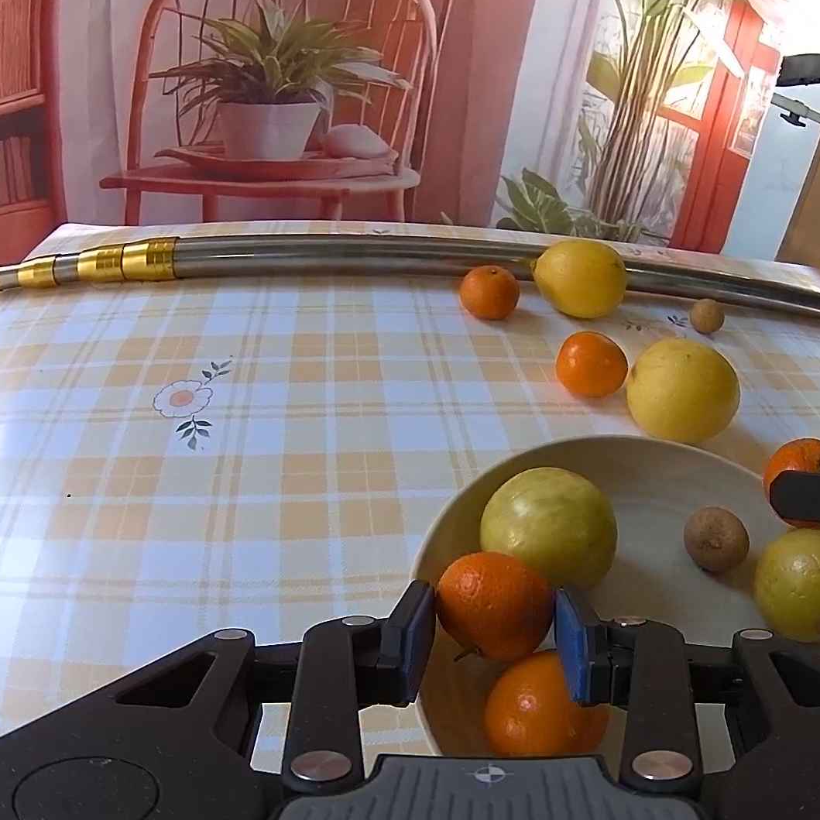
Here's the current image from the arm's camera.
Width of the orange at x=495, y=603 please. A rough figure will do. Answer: 3cm or so.
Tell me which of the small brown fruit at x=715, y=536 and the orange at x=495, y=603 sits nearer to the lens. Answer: Pretty sure it's the orange.
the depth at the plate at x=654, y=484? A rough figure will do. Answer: Roughly 25cm.
